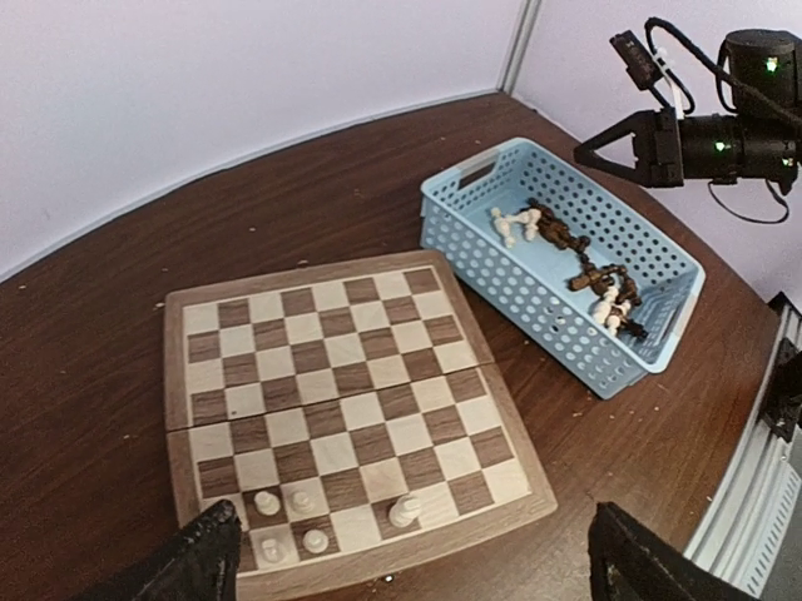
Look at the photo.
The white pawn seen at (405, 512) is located 20.6 centimetres from the end effector's fingertips.
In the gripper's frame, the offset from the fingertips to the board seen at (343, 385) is 6.0 centimetres to the left, 10.8 centimetres down and 22.2 centimetres forward.
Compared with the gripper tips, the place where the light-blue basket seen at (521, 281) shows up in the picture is higher.
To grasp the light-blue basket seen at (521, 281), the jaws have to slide right.
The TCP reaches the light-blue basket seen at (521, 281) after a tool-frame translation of 9.8 centimetres to the right, 4.5 centimetres down and 30.2 centimetres forward.
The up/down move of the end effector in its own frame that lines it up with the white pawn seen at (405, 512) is 15.8 centimetres down.
